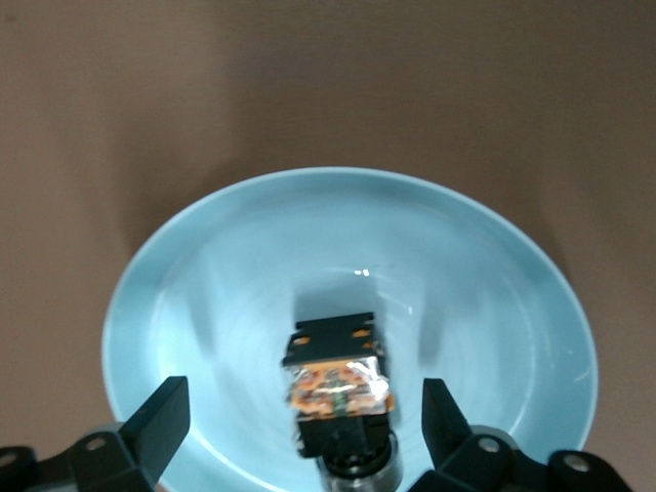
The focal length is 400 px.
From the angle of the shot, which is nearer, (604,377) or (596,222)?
(596,222)

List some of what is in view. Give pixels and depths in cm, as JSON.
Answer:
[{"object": "switch", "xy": [337, 394], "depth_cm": 13.6}, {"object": "blue plate", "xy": [482, 278], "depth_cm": 14.2}]

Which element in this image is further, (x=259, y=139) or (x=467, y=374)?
(x=467, y=374)

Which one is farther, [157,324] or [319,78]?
[157,324]

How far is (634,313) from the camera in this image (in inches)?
5.82

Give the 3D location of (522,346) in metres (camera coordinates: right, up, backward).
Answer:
(0.072, -0.037, -0.150)

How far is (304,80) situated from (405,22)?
3.6cm

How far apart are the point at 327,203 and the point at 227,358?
8.2 cm

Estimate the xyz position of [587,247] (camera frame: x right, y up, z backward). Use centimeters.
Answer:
(9.2, 0.1, -14.1)

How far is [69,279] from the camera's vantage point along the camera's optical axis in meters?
0.167

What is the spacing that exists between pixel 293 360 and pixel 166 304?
58 mm

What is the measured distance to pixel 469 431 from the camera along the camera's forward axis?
11.8 centimetres

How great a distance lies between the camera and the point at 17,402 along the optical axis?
0.644 ft

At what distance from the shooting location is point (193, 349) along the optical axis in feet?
0.548

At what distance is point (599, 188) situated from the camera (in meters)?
0.133

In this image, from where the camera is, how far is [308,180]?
0.413ft

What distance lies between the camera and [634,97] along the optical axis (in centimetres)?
12.2

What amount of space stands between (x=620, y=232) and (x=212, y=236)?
5.65 inches
